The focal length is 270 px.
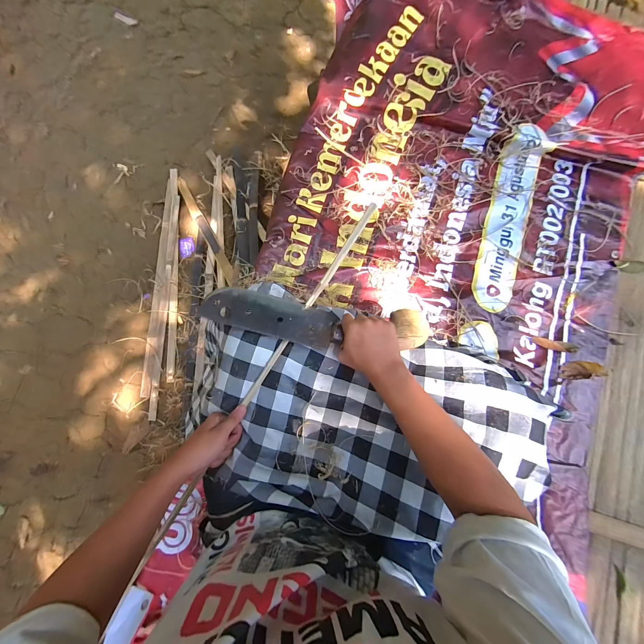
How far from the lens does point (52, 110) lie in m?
1.160

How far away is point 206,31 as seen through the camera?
1.248 metres

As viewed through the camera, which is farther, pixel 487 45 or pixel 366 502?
pixel 487 45

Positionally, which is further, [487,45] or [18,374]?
[18,374]

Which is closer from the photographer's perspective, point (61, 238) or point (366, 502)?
point (366, 502)

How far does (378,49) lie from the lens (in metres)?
0.730

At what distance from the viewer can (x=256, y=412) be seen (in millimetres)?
437

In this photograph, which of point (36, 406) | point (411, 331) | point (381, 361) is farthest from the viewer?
point (36, 406)

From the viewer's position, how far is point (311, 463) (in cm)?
44.7

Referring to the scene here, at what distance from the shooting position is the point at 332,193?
701mm

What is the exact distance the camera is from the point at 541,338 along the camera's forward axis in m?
0.620

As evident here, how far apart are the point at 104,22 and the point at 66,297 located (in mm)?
1264

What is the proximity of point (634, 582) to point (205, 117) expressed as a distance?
193.0 centimetres

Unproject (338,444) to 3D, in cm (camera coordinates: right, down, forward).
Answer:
(2.8, 20.3, 45.0)

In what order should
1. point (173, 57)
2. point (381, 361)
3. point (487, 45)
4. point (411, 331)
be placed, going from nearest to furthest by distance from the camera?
point (381, 361)
point (411, 331)
point (487, 45)
point (173, 57)

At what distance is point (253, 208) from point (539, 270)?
91.2 centimetres

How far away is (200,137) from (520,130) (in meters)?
1.180

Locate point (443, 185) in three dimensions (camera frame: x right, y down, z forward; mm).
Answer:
(312, -351, 698)

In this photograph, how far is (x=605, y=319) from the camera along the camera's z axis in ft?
2.149

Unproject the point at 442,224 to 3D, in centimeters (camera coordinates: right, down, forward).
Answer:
(30.2, -24.6, 68.3)

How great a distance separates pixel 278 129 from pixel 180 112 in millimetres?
445

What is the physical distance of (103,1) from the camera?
48.41 inches

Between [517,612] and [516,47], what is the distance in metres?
1.185
